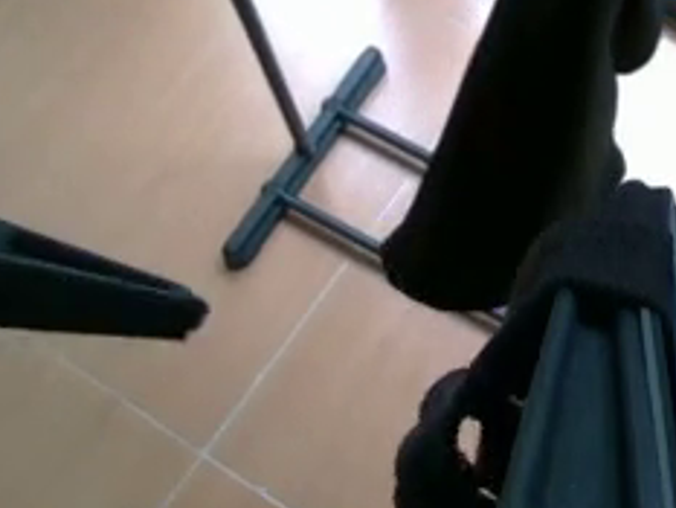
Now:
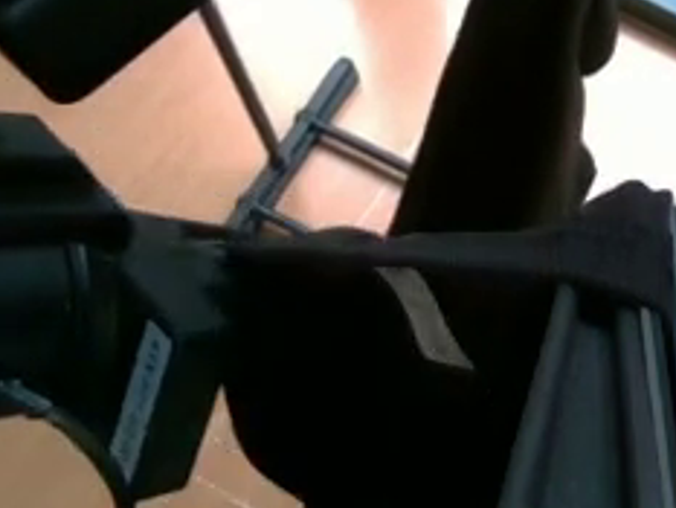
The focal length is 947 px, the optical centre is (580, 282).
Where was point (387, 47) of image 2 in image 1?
[414, 38]
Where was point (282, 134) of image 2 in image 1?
[309, 122]
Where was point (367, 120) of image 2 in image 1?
[393, 111]
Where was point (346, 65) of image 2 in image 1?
[374, 54]
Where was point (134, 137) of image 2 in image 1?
[162, 122]
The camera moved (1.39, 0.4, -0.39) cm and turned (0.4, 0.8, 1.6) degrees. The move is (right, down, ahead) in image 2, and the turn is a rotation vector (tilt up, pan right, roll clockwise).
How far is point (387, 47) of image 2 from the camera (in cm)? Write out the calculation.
In image 1: (414, 38)
Lens distortion: small
Corrected for the turn = (414, 38) rotated by (-0.4, -0.8, -1.6) degrees = (394, 49)
Disparity in x = 394 − 387 = 7 px, too small to triangulate
Estimated depth ≈ 149.1 cm
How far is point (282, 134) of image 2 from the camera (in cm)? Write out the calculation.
In image 1: (309, 122)
Lens distortion: small
Corrected for the turn = (309, 122) rotated by (-0.4, -0.8, -1.6) degrees = (291, 136)
Disparity in x = 291 − 282 = 9 px, too small to triangulate
Estimated depth ≈ 143.2 cm
